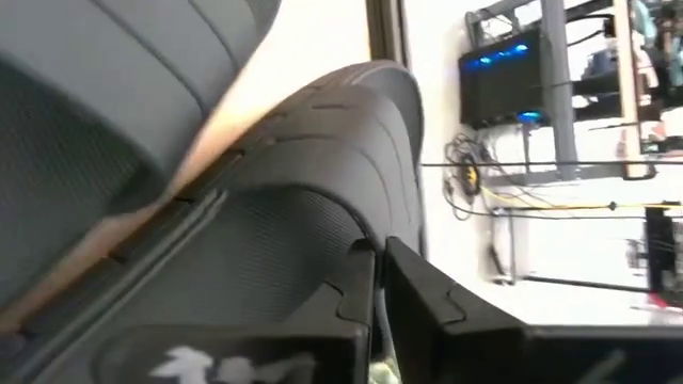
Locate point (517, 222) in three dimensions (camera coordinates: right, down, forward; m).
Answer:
(1.260, 0.199, 2.481)

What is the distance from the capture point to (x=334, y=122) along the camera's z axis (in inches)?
4.85

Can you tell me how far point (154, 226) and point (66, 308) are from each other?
0.030m

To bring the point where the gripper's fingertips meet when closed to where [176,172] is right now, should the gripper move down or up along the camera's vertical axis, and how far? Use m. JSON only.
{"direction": "up", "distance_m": 0.024}

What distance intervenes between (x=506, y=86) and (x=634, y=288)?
1483 mm

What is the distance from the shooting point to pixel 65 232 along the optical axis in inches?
3.66

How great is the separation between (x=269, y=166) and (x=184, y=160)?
0.024 metres

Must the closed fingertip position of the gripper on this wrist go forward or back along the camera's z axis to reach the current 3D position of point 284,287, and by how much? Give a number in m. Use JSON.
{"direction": "forward", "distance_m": 0.024}

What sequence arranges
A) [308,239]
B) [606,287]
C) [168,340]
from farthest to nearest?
[606,287], [308,239], [168,340]

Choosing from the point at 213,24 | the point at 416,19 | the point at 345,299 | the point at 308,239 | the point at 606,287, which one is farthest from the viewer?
the point at 606,287

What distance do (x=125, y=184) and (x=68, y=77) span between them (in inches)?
1.63

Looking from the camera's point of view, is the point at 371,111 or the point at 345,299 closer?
the point at 345,299

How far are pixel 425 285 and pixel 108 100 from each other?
76 millimetres

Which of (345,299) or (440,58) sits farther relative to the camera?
(440,58)

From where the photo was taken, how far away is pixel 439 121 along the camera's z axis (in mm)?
1966

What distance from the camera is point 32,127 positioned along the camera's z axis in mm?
84

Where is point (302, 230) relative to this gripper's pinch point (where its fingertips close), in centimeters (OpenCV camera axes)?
(-2.6, -0.5, 2.4)

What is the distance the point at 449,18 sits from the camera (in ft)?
7.016

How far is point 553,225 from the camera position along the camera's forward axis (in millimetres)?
2493

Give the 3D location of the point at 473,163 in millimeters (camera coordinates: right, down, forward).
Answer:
(840, -199, 2210)

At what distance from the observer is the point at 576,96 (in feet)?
7.009

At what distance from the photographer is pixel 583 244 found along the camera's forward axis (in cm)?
241.5

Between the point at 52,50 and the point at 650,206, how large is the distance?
8.555 ft

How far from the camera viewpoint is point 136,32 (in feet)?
0.250

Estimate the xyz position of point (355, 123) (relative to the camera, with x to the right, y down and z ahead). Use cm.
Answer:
(0.5, -2.6, 12.7)

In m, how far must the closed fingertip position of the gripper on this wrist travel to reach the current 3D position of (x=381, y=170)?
0.032

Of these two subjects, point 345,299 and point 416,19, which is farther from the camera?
point 416,19
